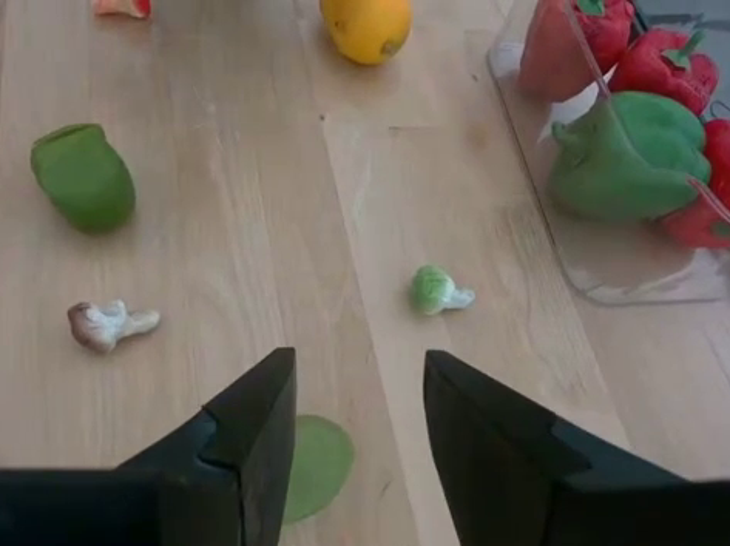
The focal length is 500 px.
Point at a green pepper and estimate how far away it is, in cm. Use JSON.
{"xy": [631, 161], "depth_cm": 28.5}
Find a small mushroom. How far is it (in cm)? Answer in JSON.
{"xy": [104, 324], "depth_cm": 22.3}
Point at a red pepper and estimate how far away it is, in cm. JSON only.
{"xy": [662, 68], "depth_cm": 32.0}
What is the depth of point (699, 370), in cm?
32.1
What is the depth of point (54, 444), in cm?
21.7
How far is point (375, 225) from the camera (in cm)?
30.7
